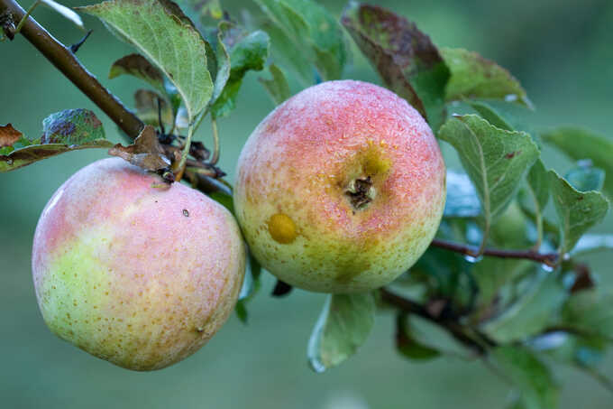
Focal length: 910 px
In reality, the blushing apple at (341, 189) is 2.9 inches wide.
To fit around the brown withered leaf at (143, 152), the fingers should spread 0.6 inches.
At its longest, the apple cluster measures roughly 5.8 inches.
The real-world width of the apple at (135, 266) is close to 2.8 inches.
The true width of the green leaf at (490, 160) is 1.4 inches.
